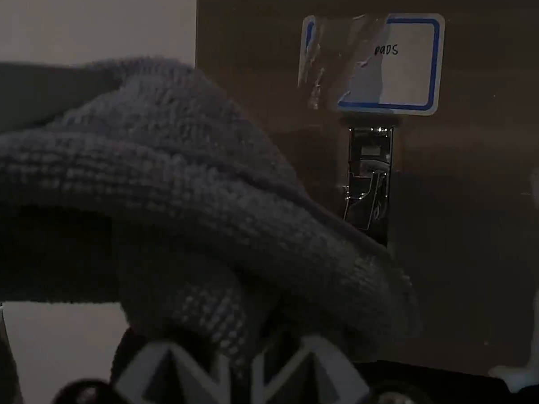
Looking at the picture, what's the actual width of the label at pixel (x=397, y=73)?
4.7 centimeters.
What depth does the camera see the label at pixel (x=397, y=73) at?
25.2 centimeters.
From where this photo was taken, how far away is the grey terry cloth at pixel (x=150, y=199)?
9.0 centimeters.
